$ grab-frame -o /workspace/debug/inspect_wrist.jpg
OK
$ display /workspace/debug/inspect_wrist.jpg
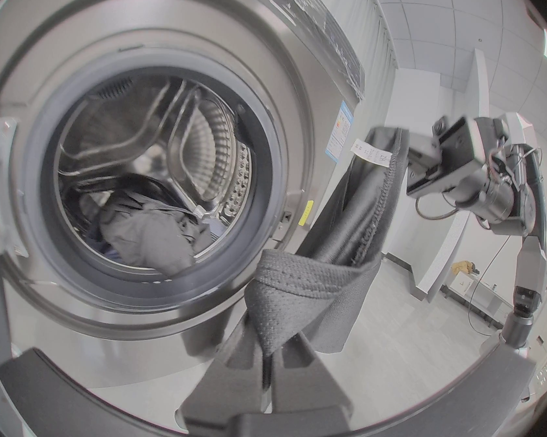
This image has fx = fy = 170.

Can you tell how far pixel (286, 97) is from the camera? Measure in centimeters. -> 19.3cm
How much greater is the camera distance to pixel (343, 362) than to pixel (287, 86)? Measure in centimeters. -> 32.3cm
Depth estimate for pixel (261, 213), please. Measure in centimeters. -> 27.8cm
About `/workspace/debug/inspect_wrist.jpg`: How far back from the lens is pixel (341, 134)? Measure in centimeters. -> 30.8cm
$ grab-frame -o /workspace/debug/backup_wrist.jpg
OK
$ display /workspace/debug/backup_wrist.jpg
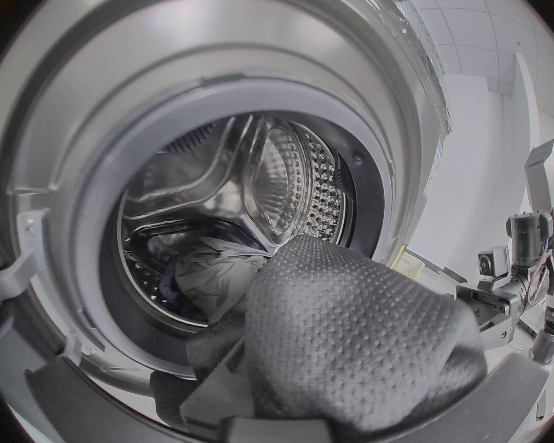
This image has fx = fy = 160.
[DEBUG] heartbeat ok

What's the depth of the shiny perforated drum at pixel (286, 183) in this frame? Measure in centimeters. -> 46.5cm
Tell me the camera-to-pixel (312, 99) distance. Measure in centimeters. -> 7.4cm
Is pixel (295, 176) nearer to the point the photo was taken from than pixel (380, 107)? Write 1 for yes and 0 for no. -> 0
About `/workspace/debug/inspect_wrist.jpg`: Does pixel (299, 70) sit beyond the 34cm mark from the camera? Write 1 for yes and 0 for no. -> 0
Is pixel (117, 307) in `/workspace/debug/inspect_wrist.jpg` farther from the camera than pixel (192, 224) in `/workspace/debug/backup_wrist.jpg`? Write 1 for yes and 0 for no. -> 0
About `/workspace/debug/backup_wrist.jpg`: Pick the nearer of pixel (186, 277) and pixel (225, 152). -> pixel (186, 277)
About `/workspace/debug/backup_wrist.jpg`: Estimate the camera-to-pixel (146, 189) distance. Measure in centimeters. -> 28.0cm
